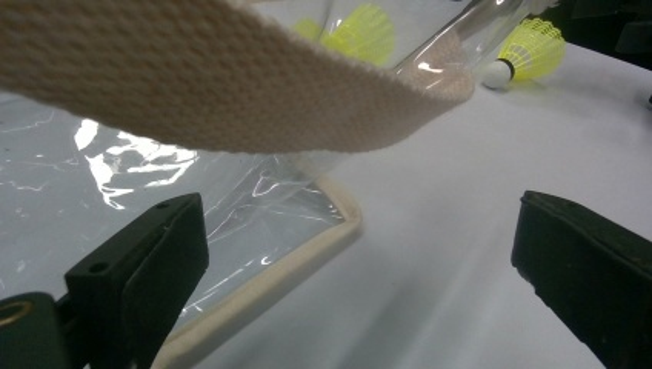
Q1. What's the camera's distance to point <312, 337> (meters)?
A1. Estimated at 0.143 meters.

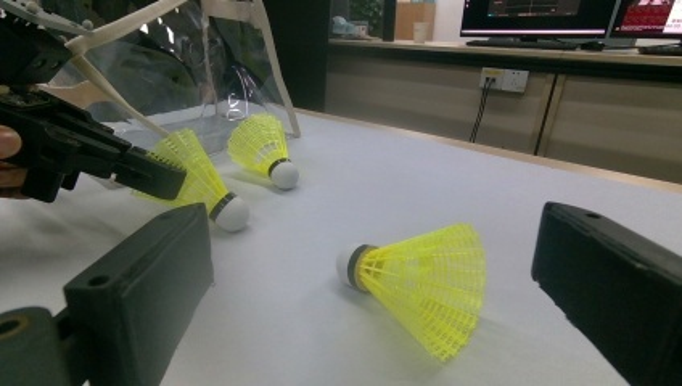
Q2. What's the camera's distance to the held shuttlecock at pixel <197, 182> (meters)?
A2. Estimated at 0.253 meters.

